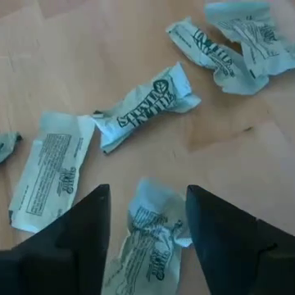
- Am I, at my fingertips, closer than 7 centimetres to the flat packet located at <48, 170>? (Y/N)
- Y.
